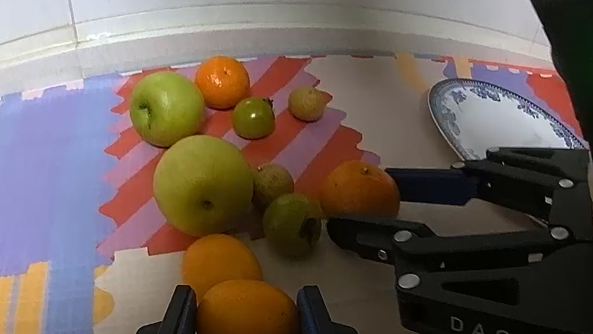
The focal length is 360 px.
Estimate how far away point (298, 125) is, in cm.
25.5
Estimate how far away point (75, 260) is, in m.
0.17
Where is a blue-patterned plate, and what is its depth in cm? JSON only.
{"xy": [477, 115], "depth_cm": 28.0}
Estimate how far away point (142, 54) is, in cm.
28.4
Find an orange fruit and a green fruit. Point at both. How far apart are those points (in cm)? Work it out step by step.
Orange fruit: at (248, 322), depth ~ 10.2 cm
Green fruit: at (203, 180), depth ~ 15.7 cm
Offset in the image plane ~ 4.9 cm
Depth offset = 15.7 - 10.2 = 5.5 cm
Straight-line distance = sqrt(offset in the image plane**2 + depth offset**2) = sqrt(4.9**2 + 5.5**2) = 7.4 cm
